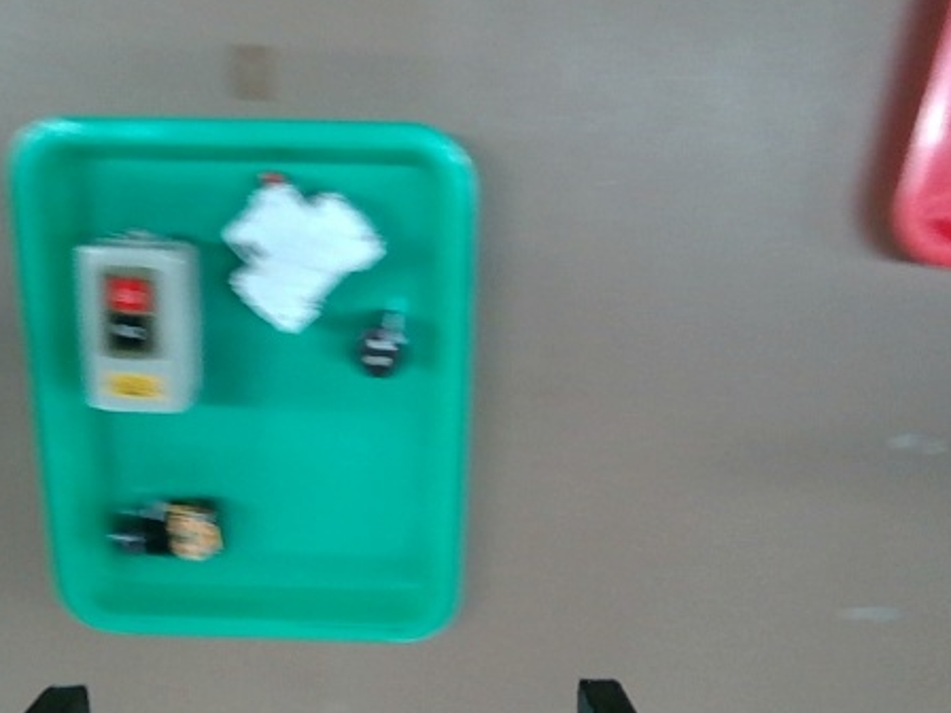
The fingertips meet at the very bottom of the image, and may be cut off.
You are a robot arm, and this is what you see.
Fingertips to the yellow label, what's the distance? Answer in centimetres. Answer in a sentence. The gap from the gripper tips to the yellow label is around 35.0 cm.
